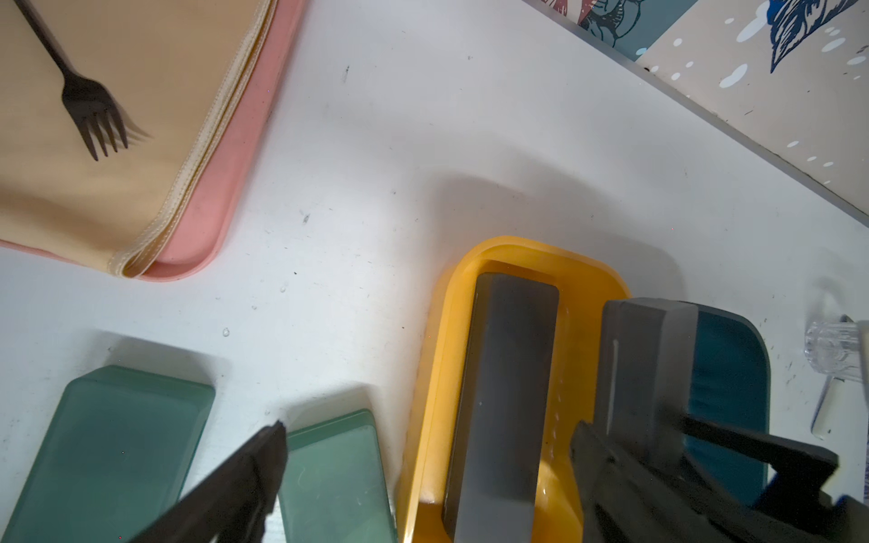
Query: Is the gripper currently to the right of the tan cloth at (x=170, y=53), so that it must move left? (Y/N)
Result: Y
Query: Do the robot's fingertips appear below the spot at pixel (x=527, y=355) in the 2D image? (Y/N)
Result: Y
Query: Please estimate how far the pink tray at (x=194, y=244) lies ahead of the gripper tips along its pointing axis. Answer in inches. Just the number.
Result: 5.1
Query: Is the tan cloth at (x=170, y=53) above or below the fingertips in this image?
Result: above
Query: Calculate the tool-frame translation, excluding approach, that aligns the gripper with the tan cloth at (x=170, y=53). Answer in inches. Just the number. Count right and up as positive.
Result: [-6.9, 4.5]
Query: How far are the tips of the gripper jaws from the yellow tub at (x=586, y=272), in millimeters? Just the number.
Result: 192
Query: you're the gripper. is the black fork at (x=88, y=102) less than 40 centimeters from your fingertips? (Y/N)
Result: Y
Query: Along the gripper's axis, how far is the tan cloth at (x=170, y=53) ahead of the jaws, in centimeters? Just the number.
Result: 18.4
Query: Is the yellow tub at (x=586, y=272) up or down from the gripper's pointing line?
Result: down
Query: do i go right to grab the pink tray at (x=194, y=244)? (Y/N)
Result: N
